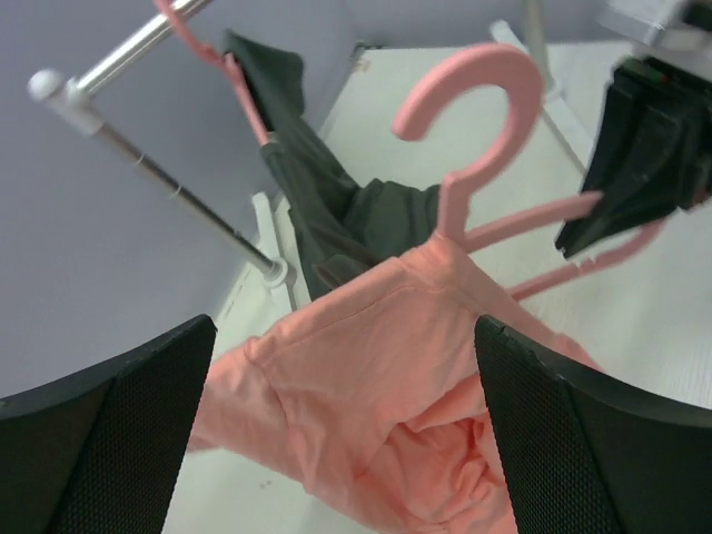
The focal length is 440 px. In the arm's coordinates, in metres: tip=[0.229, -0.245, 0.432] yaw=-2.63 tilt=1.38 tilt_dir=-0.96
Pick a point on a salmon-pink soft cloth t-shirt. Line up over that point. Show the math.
Salmon-pink soft cloth t-shirt: at (339, 367)
Going straight down, the gripper lands at: (520, 458)
Error right in the image ≈ -0.056 m
Error up in the image ≈ 0.026 m
Image right, in the arm's axes = (cos(yaw), sin(yaw)) = (cos(-2.63), sin(-2.63)) = (-0.872, -0.490)
Image up, in the arm's axes = (-sin(yaw), cos(yaw)) = (0.490, -0.872)
Move = error right · image right + error up · image up = -0.056 · (-0.872, -0.490) + 0.026 · (0.490, -0.872) = (0.062, 0.005) m
Target = tip + move = (0.229, -0.245) + (0.062, 0.005) = (0.291, -0.240) m
Length of the move = √(0.062² + 0.005²) = 0.062 m
Lined up already (within 0.02 m)? 0.062 ≥ 0.02, so no
